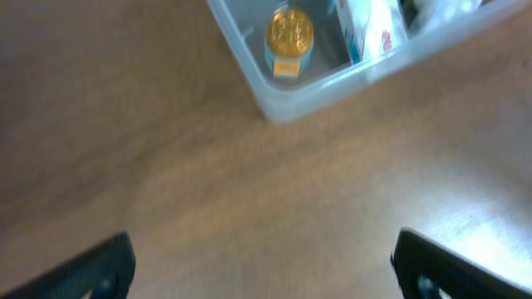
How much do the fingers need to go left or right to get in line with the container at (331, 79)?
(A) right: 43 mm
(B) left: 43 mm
(A) right: 43 mm
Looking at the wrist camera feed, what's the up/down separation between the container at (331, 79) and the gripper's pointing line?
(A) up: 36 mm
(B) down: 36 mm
(A) up: 36 mm
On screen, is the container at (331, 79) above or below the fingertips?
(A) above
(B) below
(A) above
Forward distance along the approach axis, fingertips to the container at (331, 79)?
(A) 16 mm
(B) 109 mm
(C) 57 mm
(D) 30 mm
(B) 109 mm
